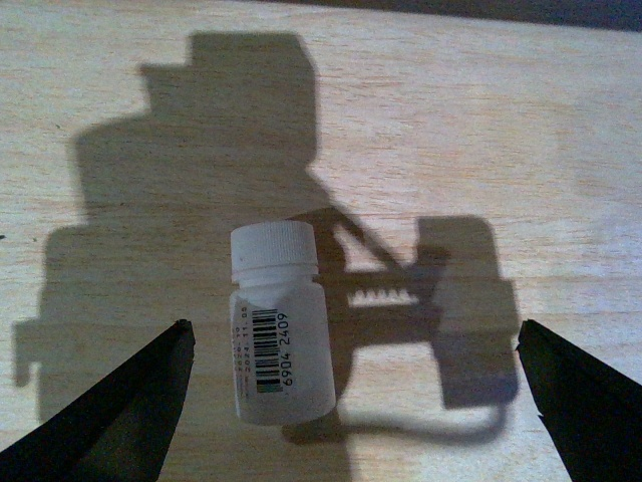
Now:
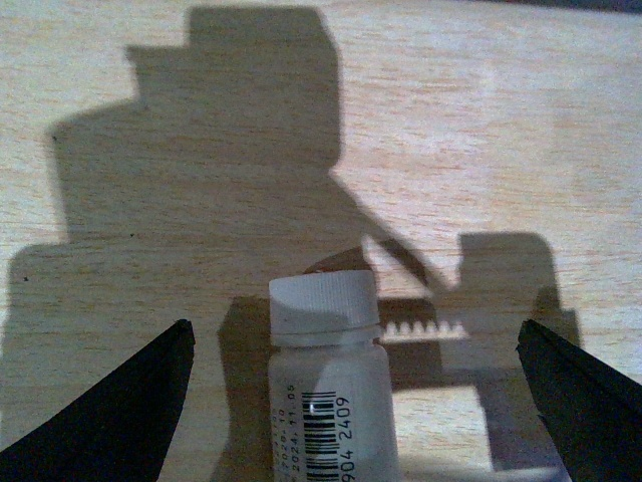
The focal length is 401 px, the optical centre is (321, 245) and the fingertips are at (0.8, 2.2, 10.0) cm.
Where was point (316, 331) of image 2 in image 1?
[263, 265]
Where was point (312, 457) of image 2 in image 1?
[259, 359]
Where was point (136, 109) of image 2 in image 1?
[144, 113]
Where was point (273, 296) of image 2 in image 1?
[233, 241]
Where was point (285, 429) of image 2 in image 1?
[240, 341]
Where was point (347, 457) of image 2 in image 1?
[286, 358]
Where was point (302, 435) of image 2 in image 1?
[252, 343]
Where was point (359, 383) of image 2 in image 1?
[297, 304]
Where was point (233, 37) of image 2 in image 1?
[227, 57]
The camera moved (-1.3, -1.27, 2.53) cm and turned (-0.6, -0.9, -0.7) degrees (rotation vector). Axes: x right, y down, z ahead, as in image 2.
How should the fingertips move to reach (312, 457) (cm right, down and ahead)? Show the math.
Match in image 1: (259, 359)
Lens distortion: small
With the camera's turn undone = (259, 359) rotated by (0.6, 0.9, 0.7) degrees = (264, 353)
Parallax in y = 353 - 457 = -104 px
Pixels from centre = 353 - 245 = 108 px
Depth = (focal length · move down - pixels from centre · move ahead) / parallax = (401 · (-1.27) - 108 · 2.53) / (-104) = (-509.27 - 273.24) / (-104) = -782.51 / (-104) = 7.5 cm
Right of the camera = (x - centre x) · depth / focal length = (312 - 321) · 7.5 / 401 = -0.2 cm
Down from the camera = (y - centre y) · depth / focal length = (457 - 245) · 7.5 / 401 = 4.0 cm
Offset = (right, down, depth) - fingertips = (-0.2, 4.0, 7.5) - (0.8, 2.2, 10.0) = (-1.0, 1.8, -2.5) cm
Between the fingers? maybe
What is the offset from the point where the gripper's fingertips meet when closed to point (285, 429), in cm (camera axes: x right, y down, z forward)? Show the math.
Match in image 1: (240, 341)
Lens distortion: small
With the camera's turn undone = (240, 341) rotated by (0.6, 0.9, 0.7) degrees = (246, 335)
Parallax in y = 335 - 429 = -94 px
Pixels from centre = 335 - 245 = 90 px
Depth = (focal length · move down - pixels from centre · move ahead) / parallax = (401 · (-1.27) - 90 · 2.53) / (-94) = (-509.27 - 227.7) / (-94) = -736.97 / (-94) = 7.8 cm
Right of the camera = (x - centre x) · depth / focal length = (285 - 321) · 7.8 / 401 = -0.7 cm
Down from the camera = (y - centre y) · depth / focal length = (429 - 245) · 7.8 / 401 = 3.6 cm
Offset = (right, down, depth) - fingertips = (-0.7, 3.6, 7.8) - (0.8, 2.2, 10.0) = (-1.5, 1.4, -2.2) cm
Between the fingers? maybe
